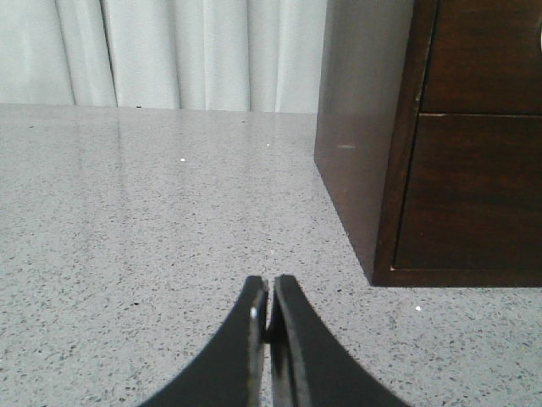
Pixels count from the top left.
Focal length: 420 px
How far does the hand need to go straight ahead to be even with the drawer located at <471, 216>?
13.7 cm

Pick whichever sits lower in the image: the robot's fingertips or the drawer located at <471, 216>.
the robot's fingertips

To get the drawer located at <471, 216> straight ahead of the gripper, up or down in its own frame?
down

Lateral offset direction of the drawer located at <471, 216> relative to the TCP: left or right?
right

